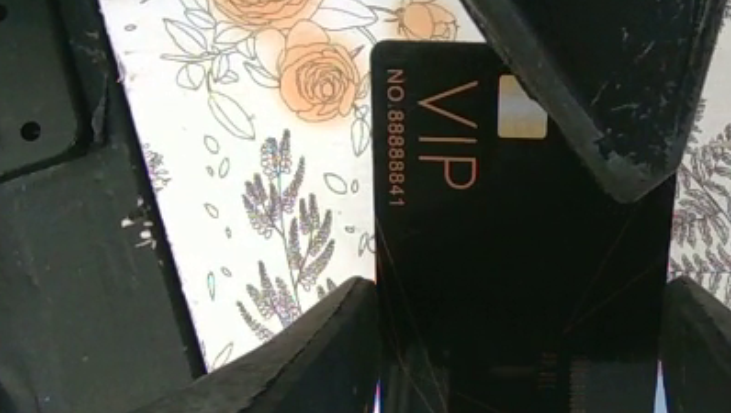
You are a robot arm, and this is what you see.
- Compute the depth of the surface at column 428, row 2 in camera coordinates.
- I'd say 26.3 centimetres.
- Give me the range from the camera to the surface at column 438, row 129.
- Its depth is about 14.2 centimetres.
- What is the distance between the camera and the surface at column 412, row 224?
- I'd say 14.8 centimetres.
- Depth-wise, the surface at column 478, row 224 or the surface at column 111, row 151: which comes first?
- The surface at column 478, row 224 is nearer.
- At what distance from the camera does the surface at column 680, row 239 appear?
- 24.3 centimetres from the camera.
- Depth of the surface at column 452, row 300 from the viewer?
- Maybe 15.0 centimetres.
